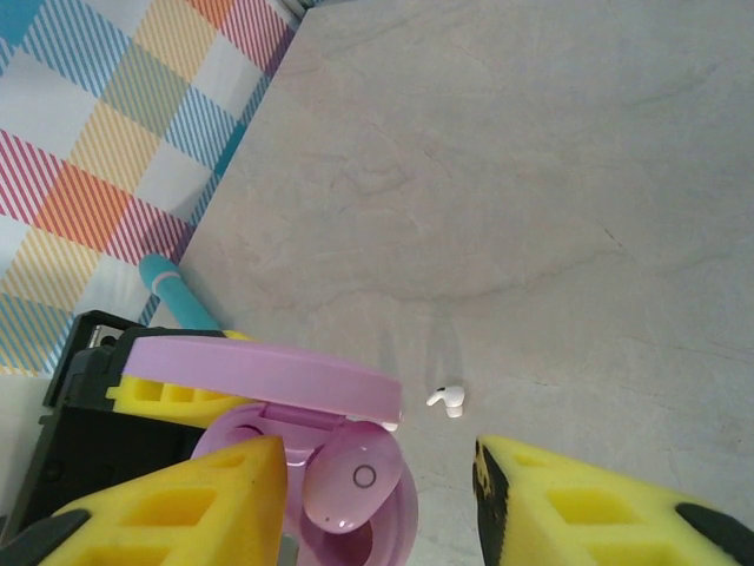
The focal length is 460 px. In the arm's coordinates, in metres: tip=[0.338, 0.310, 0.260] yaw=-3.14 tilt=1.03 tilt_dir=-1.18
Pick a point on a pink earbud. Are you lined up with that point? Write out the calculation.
Pink earbud: at (355, 478)
Spot straight below the gripper: (378, 459)
Gap right in the image ≈ -0.005 m
Gap up in the image ≈ -0.003 m
Image right, in the arm's axes = (cos(yaw), sin(yaw)) = (cos(-3.14), sin(-3.14)) = (-1.000, -0.002)
Image up, in the arm's axes = (-sin(yaw), cos(yaw)) = (0.002, -1.000)
Move = gap right × image right + gap up × image up = -0.005 × (-1.000, -0.002) + (-0.003) × (0.002, -1.000) = (0.005, 0.003) m
New position = tip + move = (0.338, 0.310) + (0.005, 0.003) = (0.343, 0.313) m
Length of the move = √(0.005² + 0.003²) = 0.006 m
Lined up (within 0.02 m)? 0.006 < 0.02, so yes
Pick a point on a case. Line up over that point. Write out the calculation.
Case: at (249, 372)
Spot straight below the gripper: (378, 459)
Gap right in the image ≈ -0.006 m
Gap up in the image ≈ 0.012 m
Image right, in the arm's axes = (cos(yaw), sin(yaw)) = (cos(-3.14), sin(-3.14)) = (-1.000, -0.002)
Image up, in the arm's axes = (-sin(yaw), cos(yaw)) = (0.002, -1.000)
Move = gap right × image right + gap up × image up = -0.006 × (-1.000, -0.002) + 0.012 × (0.002, -1.000) = (0.006, -0.012) m
New position = tip + move = (0.338, 0.310) + (0.006, -0.012) = (0.344, 0.298) m
Length of the move = √(0.006² + (-0.012)²) = 0.013 m
Lined up before the move (within 0.02 m)? 0.013 < 0.02, so yes
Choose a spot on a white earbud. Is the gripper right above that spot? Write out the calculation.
White earbud: at (447, 400)
Spot straight below the gripper: (378, 459)
Gap right in the image ≈ -0.087 m (as if seen from straight overhead; perspective puts the point's pixel right of the landing spot)
Gap up in the image ≈ 0.065 m
Image right, in the arm's axes = (cos(yaw), sin(yaw)) = (cos(-3.14), sin(-3.14)) = (-1.000, -0.002)
Image up, in the arm's axes = (-sin(yaw), cos(yaw)) = (0.002, -1.000)
Move = gap right × image right + gap up × image up = -0.087 × (-1.000, -0.002) + 0.065 × (0.002, -1.000) = (0.087, -0.065) m
New position = tip + move = (0.338, 0.310) + (0.087, -0.065) = (0.425, 0.245) m
Length of the move = √(0.087² + (-0.065)²) = 0.109 m
Lined up (within 0.02 m)? 0.109 ≥ 0.02, so no
